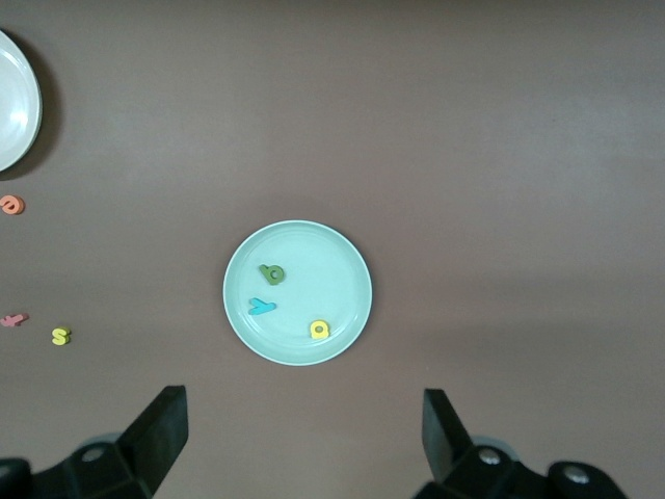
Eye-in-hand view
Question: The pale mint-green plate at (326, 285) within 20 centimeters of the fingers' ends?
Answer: No

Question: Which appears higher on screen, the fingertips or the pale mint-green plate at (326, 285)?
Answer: The pale mint-green plate at (326, 285)

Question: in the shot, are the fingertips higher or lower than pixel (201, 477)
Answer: Higher

